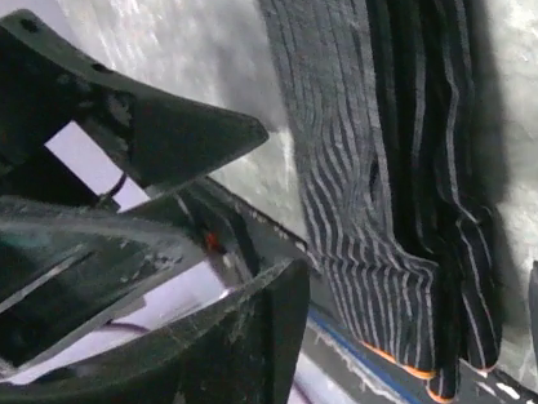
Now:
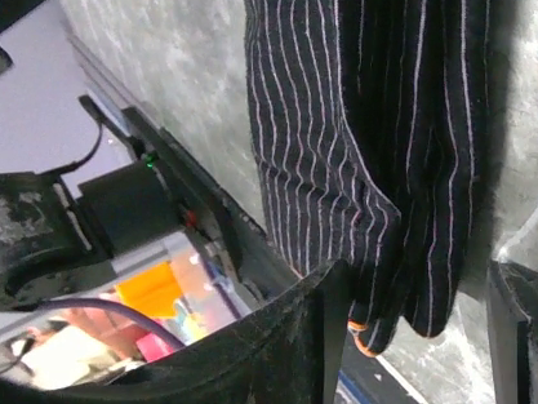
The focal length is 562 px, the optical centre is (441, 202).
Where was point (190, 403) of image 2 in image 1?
on the gripper
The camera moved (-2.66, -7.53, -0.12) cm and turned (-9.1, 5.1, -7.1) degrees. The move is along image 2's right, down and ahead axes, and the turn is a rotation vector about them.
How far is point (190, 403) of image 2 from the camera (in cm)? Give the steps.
In image 1: it moves with the camera, so can't triangulate
Depth by eye: about 5.7 cm
